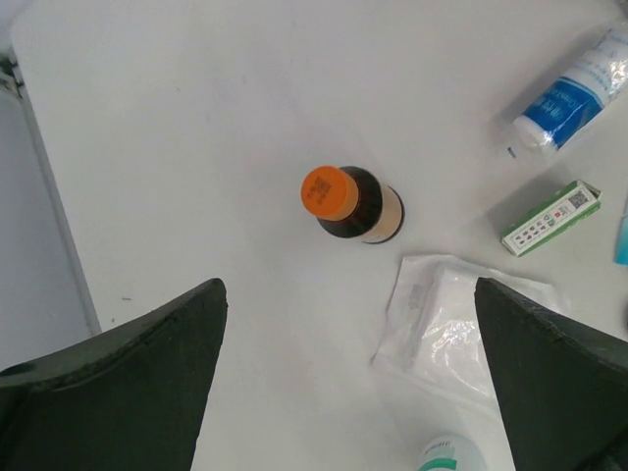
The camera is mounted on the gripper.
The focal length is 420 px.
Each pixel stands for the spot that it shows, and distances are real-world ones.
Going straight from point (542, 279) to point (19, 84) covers 62 centimetres.
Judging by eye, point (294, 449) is 33 centimetres from the camera.
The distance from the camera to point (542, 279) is 26 centimetres.
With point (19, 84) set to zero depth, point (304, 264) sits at -21 centimetres.
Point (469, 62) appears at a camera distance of 30 centimetres.
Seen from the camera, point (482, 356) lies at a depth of 27 centimetres.
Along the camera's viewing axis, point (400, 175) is 31 centimetres out.
